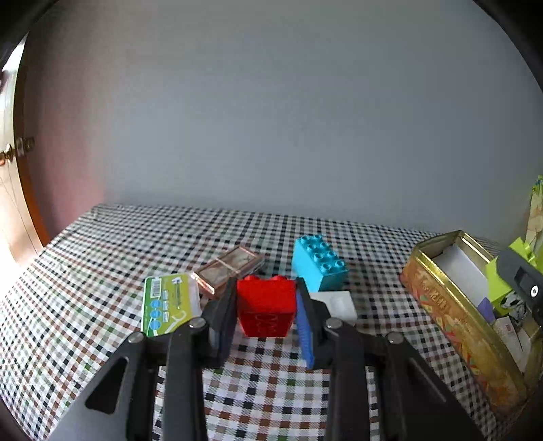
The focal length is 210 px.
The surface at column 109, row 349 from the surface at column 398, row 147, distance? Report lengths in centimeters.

Approx. 48.8 centimeters

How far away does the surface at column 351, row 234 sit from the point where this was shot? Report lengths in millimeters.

Approx. 323 millimeters

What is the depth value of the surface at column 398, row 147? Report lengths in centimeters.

Approx. 29.5 centimeters

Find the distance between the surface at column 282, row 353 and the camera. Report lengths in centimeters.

Approx. 15.1 centimeters

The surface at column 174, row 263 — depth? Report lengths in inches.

Approx. 9.3 inches

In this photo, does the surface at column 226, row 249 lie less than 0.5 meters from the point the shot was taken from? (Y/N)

Y

